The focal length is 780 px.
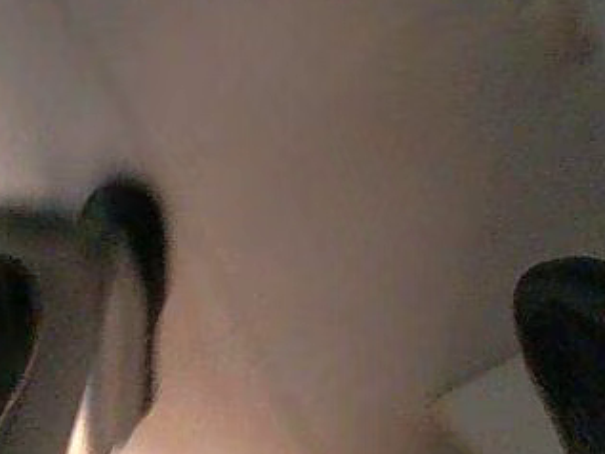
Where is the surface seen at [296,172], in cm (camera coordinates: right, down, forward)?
(-0.5, -4.1, 58.3)

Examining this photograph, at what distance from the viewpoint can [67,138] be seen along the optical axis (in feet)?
1.824

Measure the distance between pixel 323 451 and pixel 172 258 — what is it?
0.660 ft

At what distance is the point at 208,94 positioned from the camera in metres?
0.563

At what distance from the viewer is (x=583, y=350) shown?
0.089m

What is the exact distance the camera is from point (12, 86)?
543 mm

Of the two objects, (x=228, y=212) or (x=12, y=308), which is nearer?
(x=12, y=308)

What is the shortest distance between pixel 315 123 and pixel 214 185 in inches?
3.48

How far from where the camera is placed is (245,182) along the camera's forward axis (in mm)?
580

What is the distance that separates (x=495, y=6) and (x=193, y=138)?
0.239 metres

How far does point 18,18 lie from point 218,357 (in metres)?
0.297

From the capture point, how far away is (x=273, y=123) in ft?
1.880

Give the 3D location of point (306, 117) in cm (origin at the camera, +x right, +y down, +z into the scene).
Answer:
(0.2, -8.1, 57.5)

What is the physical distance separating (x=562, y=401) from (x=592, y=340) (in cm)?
1.3

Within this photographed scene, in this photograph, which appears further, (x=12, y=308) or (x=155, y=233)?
(x=155, y=233)

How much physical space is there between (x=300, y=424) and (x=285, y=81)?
0.272 meters

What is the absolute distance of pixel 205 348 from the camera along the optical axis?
0.602 m

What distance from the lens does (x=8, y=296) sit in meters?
0.095

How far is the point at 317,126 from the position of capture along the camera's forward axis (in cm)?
57.8

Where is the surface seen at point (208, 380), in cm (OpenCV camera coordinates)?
(-7.4, 12.1, 60.9)
